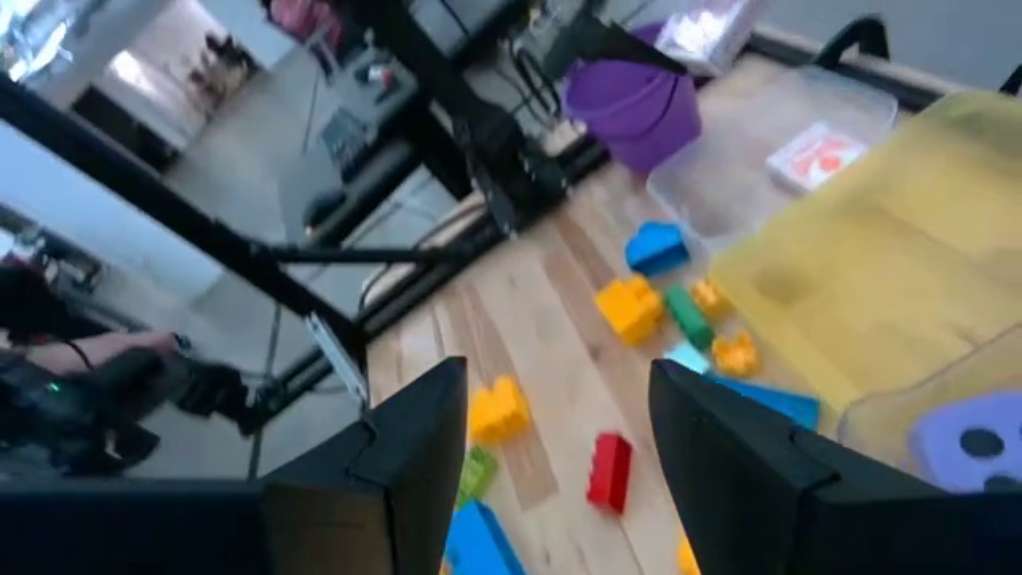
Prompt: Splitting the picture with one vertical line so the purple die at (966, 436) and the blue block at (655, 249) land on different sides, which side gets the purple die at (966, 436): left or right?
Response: right

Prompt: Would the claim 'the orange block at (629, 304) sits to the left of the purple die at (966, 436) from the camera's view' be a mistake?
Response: no

